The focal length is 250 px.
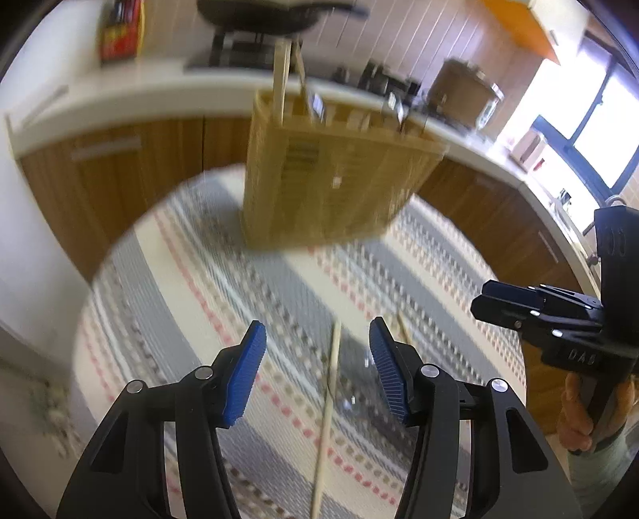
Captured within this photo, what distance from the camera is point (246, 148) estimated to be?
36.9cm

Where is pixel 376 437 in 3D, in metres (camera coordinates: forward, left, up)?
(0.177, -0.051, -0.156)

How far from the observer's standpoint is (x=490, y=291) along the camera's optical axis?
17.3 centimetres

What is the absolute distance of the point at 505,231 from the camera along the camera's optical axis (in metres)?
0.824

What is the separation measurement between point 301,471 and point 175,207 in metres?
0.298

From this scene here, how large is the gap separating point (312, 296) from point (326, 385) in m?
0.087

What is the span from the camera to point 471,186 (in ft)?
2.135

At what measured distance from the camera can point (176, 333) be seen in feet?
0.589

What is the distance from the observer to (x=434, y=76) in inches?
31.92

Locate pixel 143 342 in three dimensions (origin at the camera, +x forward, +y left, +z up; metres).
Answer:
(0.164, 0.151, -0.067)

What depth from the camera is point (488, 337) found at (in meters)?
0.280

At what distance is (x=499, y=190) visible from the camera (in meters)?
0.709

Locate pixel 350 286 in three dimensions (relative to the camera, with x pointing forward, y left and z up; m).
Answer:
(0.260, -0.034, -0.023)

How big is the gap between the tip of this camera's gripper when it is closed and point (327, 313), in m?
0.106

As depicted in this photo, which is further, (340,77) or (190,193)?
(340,77)

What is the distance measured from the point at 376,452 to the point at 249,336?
0.173m

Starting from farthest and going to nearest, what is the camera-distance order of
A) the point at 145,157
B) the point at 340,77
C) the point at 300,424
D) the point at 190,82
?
the point at 340,77
the point at 145,157
the point at 190,82
the point at 300,424

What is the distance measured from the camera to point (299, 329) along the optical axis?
0.714ft

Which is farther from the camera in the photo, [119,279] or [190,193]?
[190,193]

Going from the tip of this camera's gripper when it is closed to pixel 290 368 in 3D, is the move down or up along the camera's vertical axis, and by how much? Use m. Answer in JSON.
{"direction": "down", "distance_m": 0.054}

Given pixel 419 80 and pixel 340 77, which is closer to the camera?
pixel 340 77

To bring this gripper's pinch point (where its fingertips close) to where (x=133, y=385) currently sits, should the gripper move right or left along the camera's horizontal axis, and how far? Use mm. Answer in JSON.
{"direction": "left", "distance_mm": 68}

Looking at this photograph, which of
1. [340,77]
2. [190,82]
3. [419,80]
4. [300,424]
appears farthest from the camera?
[419,80]

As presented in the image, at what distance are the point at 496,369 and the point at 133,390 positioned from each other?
1.259ft

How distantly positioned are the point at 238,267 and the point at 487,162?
2.353 ft

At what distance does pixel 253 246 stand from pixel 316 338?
0.365ft

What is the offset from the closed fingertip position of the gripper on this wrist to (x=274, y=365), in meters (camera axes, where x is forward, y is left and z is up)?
(0.062, 0.037, -0.050)
